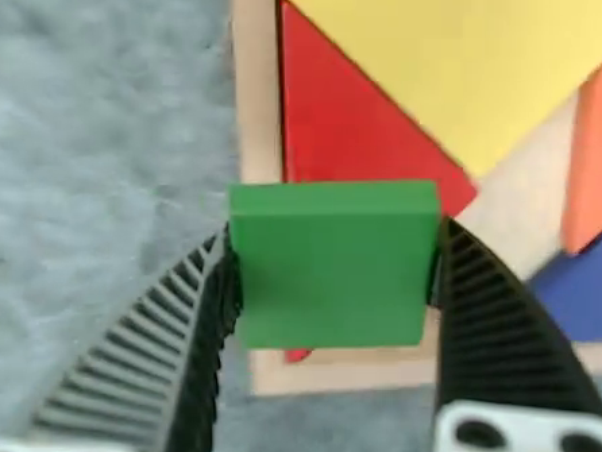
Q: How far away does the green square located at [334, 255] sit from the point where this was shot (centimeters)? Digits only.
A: 11.5
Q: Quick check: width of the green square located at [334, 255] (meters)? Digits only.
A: 0.037
